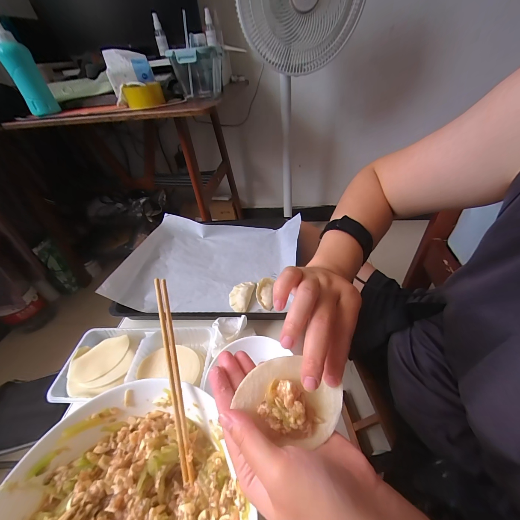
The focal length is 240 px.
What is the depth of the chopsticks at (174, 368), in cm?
24.8
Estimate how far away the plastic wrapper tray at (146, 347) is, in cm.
34.2
